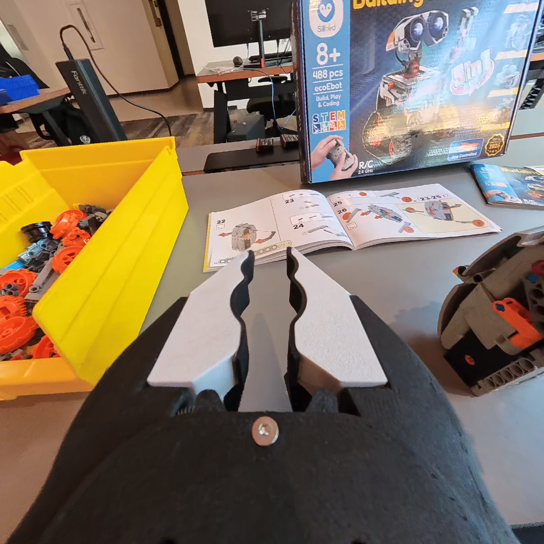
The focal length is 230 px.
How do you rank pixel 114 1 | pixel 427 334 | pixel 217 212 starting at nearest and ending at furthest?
pixel 427 334, pixel 217 212, pixel 114 1

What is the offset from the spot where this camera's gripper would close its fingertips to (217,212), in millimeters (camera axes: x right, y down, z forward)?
(-84, -77, 200)

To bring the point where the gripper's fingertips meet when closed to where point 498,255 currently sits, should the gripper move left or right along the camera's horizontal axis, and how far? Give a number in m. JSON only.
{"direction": "right", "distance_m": 0.129}

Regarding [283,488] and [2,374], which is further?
[2,374]

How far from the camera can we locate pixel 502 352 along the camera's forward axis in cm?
13.8

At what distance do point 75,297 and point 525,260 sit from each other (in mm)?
252

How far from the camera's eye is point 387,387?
62 mm

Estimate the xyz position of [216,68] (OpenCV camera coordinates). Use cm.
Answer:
(-32.4, -118.0, 132.6)

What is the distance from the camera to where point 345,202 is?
13.11 inches

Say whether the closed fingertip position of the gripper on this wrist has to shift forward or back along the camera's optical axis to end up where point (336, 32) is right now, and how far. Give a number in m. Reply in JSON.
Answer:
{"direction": "forward", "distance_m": 0.136}

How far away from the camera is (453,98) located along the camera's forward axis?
0.33 metres

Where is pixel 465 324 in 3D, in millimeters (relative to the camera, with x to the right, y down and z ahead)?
(133, 36, 157)

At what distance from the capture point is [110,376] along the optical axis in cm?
6.5

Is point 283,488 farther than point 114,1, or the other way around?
point 114,1

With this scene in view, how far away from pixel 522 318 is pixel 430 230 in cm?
19.9

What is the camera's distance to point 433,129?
0.34 meters

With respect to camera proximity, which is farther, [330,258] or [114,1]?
[114,1]

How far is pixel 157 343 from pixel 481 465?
19.9 cm

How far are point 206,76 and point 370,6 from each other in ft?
4.43

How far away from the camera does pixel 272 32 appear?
1.24 metres

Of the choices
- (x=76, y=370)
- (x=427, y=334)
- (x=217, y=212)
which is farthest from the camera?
(x=217, y=212)

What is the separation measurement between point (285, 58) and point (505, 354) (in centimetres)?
187.0

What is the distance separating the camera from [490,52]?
12.17 inches

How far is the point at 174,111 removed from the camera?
4.06 m

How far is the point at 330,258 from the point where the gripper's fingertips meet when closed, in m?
0.14

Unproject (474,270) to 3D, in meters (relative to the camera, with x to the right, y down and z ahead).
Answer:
(0.128, -0.001, 0.145)

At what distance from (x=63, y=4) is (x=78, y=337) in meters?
7.50
